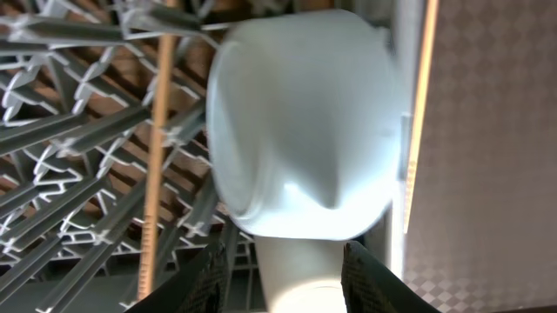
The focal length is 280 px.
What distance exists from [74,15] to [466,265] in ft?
1.292

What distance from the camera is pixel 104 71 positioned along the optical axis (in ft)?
0.667

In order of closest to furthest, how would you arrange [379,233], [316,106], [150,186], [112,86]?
[316,106] → [379,233] → [150,186] → [112,86]

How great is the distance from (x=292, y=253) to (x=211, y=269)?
0.094 m

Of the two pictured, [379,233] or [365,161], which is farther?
[379,233]

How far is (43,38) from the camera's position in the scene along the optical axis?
0.125 meters

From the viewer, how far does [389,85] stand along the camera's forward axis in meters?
0.101

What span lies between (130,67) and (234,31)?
4.95 inches

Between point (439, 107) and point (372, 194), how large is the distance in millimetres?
153

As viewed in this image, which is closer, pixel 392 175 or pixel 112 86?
pixel 392 175

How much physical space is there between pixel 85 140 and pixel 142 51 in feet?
0.270

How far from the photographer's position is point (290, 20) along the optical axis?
11.2 cm

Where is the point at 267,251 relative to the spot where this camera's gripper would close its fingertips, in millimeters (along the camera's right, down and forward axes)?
(-8, 28, 89)

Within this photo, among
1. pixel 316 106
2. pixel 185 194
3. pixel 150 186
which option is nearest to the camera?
pixel 316 106

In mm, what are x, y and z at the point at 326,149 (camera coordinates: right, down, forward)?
(16, -3, 100)

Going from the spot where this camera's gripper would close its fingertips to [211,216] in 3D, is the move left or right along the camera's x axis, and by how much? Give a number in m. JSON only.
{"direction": "left", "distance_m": 0.040}

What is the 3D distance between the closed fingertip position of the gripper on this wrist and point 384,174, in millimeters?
49

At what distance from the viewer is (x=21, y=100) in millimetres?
208

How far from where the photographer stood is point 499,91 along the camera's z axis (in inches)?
8.58

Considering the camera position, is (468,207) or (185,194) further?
(468,207)

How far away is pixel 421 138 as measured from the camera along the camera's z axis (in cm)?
23.1

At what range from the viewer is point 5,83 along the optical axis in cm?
19.4

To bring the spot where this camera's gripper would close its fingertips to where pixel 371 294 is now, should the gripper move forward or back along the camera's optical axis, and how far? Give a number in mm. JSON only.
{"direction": "back", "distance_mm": 30}

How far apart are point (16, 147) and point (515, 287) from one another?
43.9 cm

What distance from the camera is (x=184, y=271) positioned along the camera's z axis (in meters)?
0.071

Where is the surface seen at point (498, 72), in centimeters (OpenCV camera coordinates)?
(16.5, -6.4, 21.3)

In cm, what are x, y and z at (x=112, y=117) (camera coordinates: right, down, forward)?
(-10.2, -2.4, 17.0)
